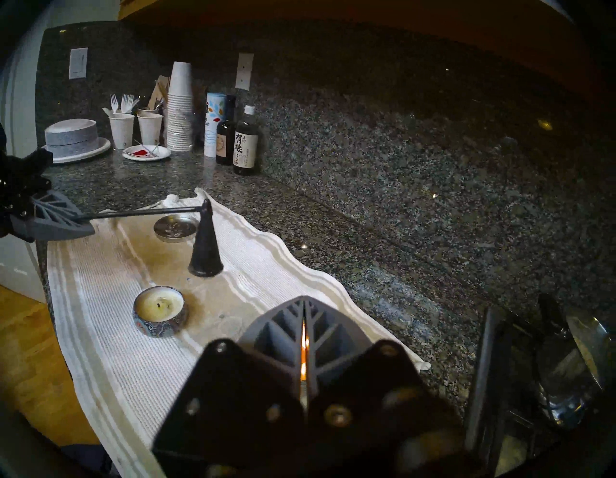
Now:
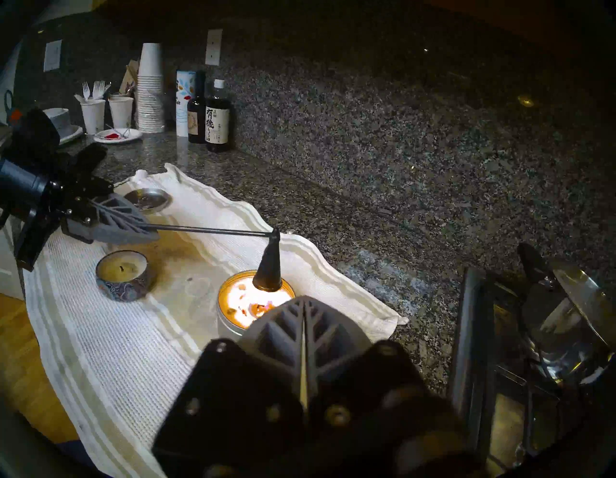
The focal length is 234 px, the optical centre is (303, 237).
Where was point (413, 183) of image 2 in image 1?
[438, 220]
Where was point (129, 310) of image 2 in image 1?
[165, 347]
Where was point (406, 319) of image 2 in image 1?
[428, 364]
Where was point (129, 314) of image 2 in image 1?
[165, 352]
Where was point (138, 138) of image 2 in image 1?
[167, 157]
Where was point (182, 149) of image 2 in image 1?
[209, 171]
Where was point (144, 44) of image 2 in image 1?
[175, 63]
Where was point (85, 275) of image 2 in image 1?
[120, 309]
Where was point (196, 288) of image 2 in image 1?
[228, 327]
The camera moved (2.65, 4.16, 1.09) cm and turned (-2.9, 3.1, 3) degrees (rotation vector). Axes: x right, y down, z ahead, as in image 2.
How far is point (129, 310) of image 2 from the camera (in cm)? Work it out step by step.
Same point in image 1: (165, 347)
Lens distortion: too large to triangulate
Depth ≈ 23.6 cm
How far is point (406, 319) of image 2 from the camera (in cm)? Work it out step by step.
Same point in image 1: (428, 364)
Lens distortion: too large to triangulate
Depth ≈ 31.1 cm
